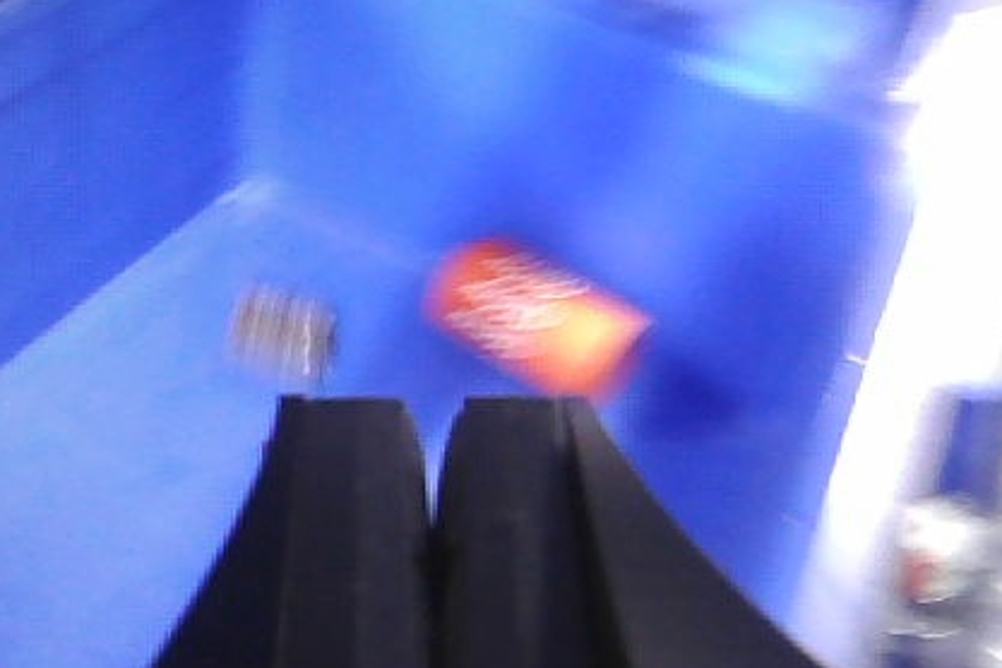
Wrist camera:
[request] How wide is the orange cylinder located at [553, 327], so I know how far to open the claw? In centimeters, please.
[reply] 5.4 cm
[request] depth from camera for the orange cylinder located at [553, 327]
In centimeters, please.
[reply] 53.5 cm
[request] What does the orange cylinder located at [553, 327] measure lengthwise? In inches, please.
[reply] 4.0 in
